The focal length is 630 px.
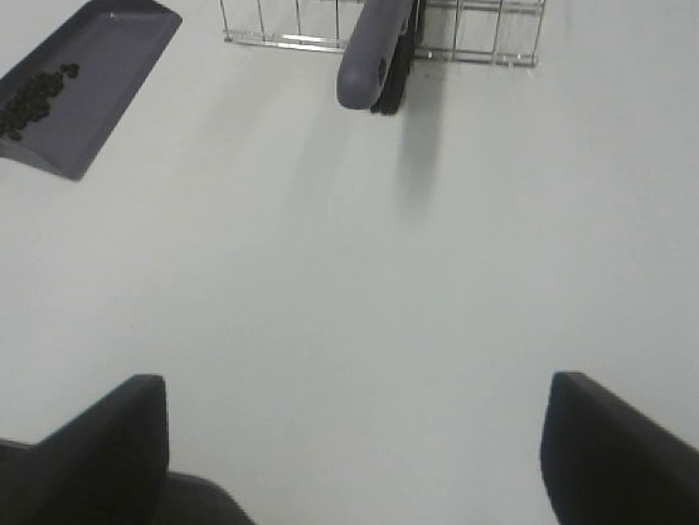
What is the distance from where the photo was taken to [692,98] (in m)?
0.549

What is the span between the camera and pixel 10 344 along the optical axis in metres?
0.446

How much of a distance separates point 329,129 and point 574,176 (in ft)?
0.682

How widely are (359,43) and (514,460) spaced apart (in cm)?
27.4

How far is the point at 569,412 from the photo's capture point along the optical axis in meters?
0.107

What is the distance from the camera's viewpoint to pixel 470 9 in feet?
2.048

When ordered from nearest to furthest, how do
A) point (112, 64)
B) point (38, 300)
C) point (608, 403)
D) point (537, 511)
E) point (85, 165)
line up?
point (608, 403) < point (537, 511) < point (38, 300) < point (85, 165) < point (112, 64)

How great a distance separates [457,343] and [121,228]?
273 millimetres

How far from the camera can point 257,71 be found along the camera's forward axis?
58.9 centimetres

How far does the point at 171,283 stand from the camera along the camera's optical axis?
46.7 centimetres

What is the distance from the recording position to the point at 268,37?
61.2 centimetres

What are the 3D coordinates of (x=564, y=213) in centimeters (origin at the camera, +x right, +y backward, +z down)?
(16.7, -48.7, -3.8)

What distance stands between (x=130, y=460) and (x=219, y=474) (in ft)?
1.028

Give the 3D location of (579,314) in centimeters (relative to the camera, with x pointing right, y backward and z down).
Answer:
(16.0, -44.0, 3.6)

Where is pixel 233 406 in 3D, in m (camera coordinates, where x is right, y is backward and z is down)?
(-0.076, -0.415, 0.094)

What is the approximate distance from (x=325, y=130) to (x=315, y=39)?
0.119 metres

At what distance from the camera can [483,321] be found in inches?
17.32

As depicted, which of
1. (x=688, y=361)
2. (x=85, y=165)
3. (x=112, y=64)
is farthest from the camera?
(x=112, y=64)

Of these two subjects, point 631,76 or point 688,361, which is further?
point 631,76

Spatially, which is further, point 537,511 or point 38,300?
point 38,300

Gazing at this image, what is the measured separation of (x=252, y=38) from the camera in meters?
0.612

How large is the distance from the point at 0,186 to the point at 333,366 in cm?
32.0

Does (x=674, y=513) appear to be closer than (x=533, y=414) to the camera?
Yes
